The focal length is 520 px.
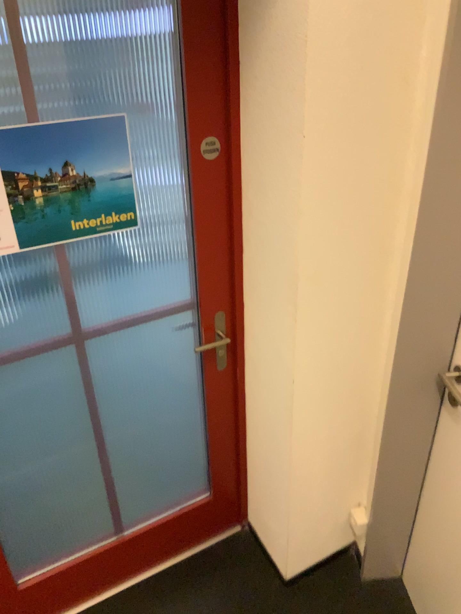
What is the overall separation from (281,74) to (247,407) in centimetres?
112

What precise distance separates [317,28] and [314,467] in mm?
1305

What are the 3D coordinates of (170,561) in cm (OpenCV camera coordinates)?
(-24, 104, 206)

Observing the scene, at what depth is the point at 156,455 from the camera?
5.99 feet

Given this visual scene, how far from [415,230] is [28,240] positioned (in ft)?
3.15

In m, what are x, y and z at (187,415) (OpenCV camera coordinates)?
(-0.15, 0.41, 1.85)

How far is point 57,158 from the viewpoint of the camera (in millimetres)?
1236

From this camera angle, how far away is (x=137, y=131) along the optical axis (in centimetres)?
130

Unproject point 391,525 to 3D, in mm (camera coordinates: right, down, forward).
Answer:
(579, 805, 1842)

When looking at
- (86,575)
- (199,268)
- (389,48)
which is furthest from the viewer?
(86,575)

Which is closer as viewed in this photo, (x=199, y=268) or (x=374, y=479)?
(x=199, y=268)

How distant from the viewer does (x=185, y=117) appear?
134 centimetres

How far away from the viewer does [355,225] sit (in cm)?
134

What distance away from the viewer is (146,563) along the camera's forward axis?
6.58 ft

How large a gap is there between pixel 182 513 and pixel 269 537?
35 centimetres

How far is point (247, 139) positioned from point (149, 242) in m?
1.48

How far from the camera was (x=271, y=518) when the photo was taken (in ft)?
6.29

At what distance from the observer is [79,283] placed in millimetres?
2730

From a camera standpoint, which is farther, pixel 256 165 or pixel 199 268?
pixel 199 268

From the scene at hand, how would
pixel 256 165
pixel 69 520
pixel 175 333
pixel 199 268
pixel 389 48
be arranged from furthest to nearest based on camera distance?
pixel 69 520, pixel 175 333, pixel 199 268, pixel 256 165, pixel 389 48

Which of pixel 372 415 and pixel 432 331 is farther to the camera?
pixel 372 415

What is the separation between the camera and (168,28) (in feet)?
4.07

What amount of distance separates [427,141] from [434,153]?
1.3 inches
